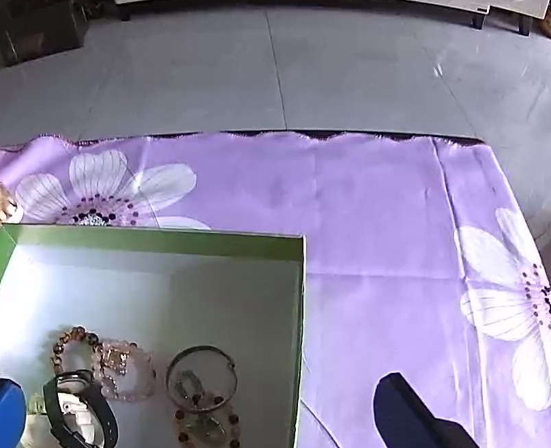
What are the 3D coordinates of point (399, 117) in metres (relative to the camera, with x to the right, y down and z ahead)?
(0.393, -0.332, 1.247)

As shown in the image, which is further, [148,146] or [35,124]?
[35,124]

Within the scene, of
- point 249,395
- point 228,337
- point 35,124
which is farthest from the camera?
point 35,124

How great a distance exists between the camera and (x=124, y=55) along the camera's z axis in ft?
4.68

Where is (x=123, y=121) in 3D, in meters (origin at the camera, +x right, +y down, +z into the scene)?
(-0.453, -0.319, 1.193)

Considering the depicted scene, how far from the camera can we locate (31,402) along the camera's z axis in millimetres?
294

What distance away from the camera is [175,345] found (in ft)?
1.11

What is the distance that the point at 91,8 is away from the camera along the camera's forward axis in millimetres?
1556

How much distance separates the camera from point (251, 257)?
13.71 inches

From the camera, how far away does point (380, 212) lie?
438mm

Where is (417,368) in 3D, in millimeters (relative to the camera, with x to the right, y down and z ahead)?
(128, 122, 338)

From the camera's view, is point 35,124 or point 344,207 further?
point 35,124

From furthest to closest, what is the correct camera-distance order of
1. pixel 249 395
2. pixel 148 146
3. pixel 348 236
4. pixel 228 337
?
1. pixel 148 146
2. pixel 348 236
3. pixel 228 337
4. pixel 249 395

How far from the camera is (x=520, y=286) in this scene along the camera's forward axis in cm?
39.1

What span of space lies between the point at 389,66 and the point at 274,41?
434 millimetres

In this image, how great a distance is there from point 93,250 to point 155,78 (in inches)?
44.60

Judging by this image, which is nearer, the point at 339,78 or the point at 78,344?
the point at 78,344

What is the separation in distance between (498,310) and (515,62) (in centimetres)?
170.3

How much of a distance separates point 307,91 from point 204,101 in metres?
0.32

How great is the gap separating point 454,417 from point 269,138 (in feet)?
1.20

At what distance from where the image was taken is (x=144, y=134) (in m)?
1.16

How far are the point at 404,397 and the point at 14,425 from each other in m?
0.10

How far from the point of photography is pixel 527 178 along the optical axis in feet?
3.79
